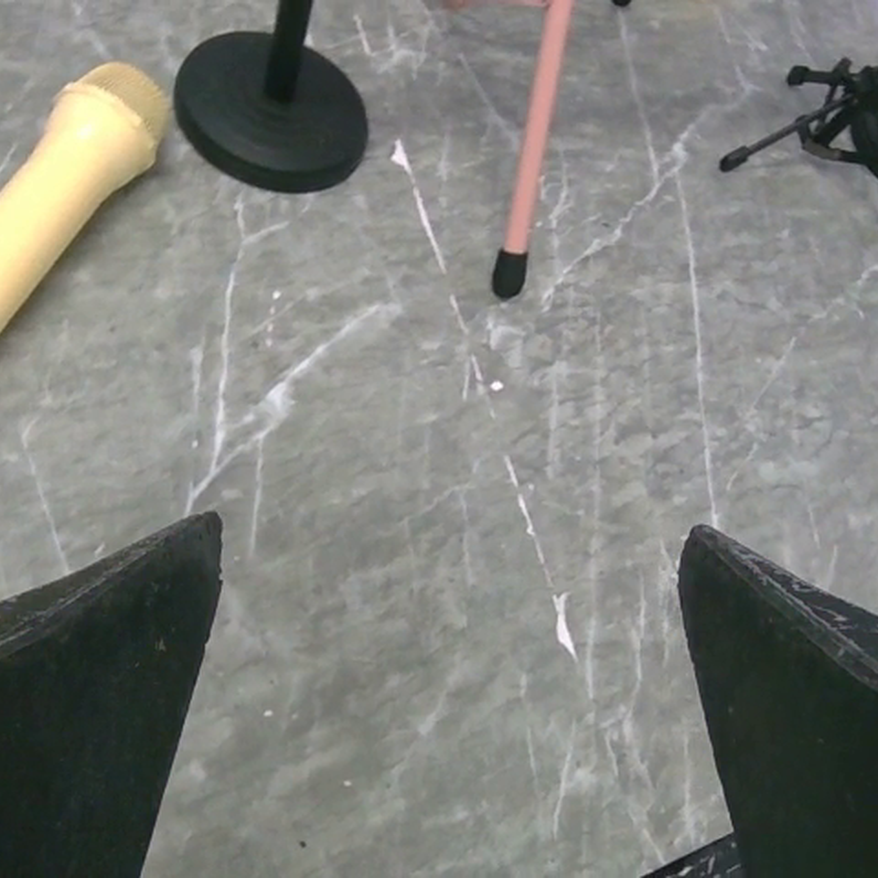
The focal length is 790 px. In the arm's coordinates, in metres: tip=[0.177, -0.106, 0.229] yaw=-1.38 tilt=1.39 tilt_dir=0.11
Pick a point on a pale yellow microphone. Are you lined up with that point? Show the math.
Pale yellow microphone: pixel (97, 147)
Where the gripper would land if lowered straight down: (262, 713)
Error right in the picture ~ -0.115 m
Error up in the picture ~ 0.238 m
Picture right, in the arm's axes = (cos(yaw), sin(yaw)) = (cos(-1.38), sin(-1.38)) = (0.190, -0.982)
Picture up, in the arm's axes = (-sin(yaw), cos(yaw)) = (0.982, 0.190)
Move = error right * picture right + error up * picture up = -0.115 * (0.190, -0.982) + 0.238 * (0.982, 0.190) = (0.212, 0.158) m
Target = tip + move = (0.177, -0.106) + (0.212, 0.158) = (0.389, 0.052) m
Distance to move = sqrt(0.212**2 + 0.158**2) = 0.264 m
Lined up (within 0.02 m)? 0.264 >= 0.02, so no
